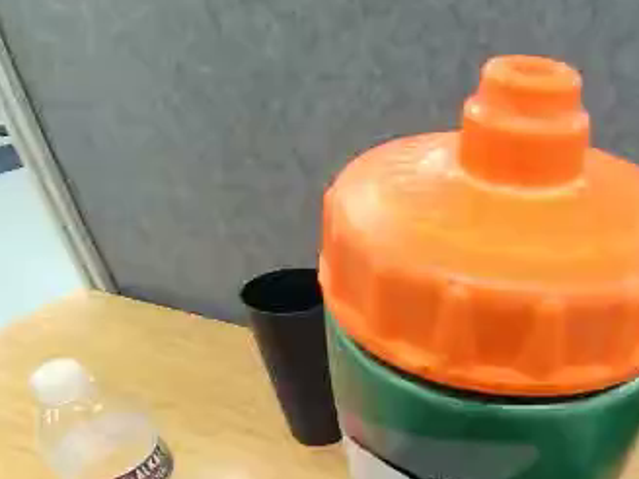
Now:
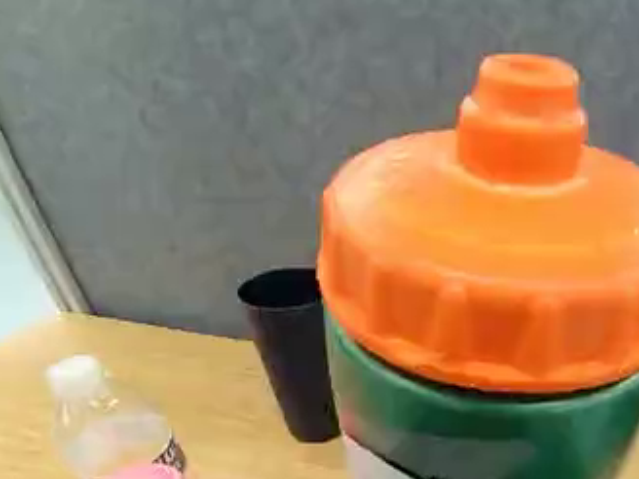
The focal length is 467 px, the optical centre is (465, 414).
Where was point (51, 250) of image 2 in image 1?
[78, 228]
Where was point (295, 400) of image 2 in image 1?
[296, 401]
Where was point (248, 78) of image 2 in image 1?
[270, 66]
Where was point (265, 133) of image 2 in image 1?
[286, 123]
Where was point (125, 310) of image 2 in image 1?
[147, 291]
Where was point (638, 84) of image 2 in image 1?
out of view
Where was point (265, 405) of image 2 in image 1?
[272, 401]
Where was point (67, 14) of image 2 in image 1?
out of view
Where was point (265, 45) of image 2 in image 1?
[289, 32]
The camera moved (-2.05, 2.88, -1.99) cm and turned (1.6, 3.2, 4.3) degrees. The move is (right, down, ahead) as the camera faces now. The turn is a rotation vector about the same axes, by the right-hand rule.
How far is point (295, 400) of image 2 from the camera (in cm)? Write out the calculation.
Match in image 1: (296, 401)
Lens distortion: small
Without the rotation = (296, 401) rotated by (-1.6, -3.2, -4.3) degrees = (266, 428)
Parallax in x = 266 - 295 = -29 px
Pixels from centre = 266 - 465 = -199 px
Depth = (focal length * move right - pixels from centre * move ahead) / parallax = (467 * (-2.05) - (-199) * (-1.99)) / (-29) = (-957.35 - 396.01) / (-29) = -1353.36 / (-29) = 46.7 cm
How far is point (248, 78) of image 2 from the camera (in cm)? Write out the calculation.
Match in image 1: (270, 66)
Lens distortion: small
Without the rotation = (270, 66) rotated by (-1.6, -3.2, -4.3) degrees = (217, 94)
Parallax in x = 217 - 248 = -31 px
Pixels from centre = 217 - 465 = -248 px
Depth = (focal length * move right - pixels from centre * move ahead) / parallax = (467 * (-2.05) - (-248) * (-1.99)) / (-31) = (-957.35 - 493.52) / (-31) = -1450.87 / (-31) = 46.8 cm
